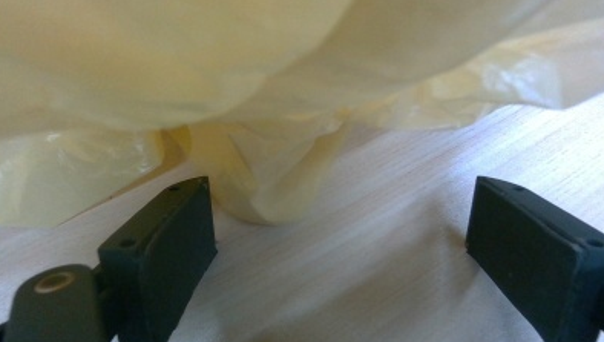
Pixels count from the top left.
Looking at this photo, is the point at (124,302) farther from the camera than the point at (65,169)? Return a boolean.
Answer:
false
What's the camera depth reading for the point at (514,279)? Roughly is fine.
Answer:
about 75 mm
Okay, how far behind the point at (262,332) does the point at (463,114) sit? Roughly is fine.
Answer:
about 24 mm
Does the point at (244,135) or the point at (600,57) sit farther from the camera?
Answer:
the point at (600,57)
